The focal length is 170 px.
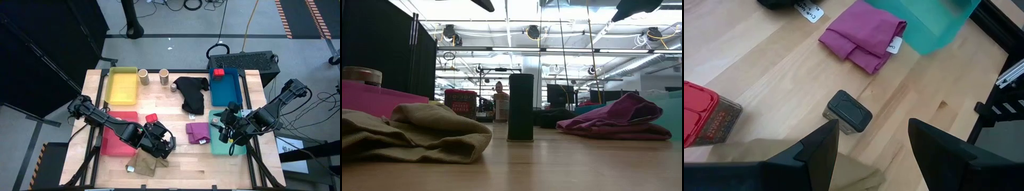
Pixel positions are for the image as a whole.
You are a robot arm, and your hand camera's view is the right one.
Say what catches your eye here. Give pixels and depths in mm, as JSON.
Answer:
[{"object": "dark block", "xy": [847, 111], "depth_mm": 220}]

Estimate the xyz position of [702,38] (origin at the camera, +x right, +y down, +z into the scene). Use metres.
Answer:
(-0.243, -0.094, 0.271)

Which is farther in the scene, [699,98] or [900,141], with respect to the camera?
[900,141]

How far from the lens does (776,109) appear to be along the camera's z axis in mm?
275

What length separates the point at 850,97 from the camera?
226mm

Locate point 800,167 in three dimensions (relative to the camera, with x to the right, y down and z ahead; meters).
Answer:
(-0.017, 0.022, 0.054)

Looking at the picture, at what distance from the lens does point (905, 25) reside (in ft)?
1.053

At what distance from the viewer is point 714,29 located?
0.915ft

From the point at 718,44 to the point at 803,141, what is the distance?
0.993ft

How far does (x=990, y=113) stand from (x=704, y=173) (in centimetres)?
47.9

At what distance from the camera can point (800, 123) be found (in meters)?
0.279

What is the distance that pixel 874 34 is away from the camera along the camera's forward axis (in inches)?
11.82

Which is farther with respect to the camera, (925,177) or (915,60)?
(915,60)

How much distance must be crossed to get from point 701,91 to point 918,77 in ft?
1.143

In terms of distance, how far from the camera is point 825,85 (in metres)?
0.305

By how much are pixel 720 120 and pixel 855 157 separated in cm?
19.8

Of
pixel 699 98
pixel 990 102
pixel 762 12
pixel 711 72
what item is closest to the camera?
pixel 699 98

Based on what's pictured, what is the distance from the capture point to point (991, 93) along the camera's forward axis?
0.405 m
